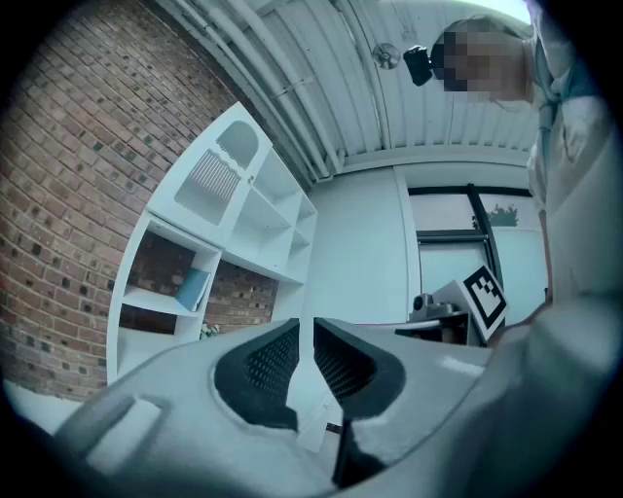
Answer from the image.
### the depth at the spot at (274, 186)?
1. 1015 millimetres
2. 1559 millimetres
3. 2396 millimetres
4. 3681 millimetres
1.

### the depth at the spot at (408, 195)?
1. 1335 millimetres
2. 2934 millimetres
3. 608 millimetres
1.

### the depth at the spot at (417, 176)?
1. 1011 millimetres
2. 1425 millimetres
2.

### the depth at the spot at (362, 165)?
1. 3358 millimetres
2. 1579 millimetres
2.

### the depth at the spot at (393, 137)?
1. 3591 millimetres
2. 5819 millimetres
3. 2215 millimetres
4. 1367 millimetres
4.

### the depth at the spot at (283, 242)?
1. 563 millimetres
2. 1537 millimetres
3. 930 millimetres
3.

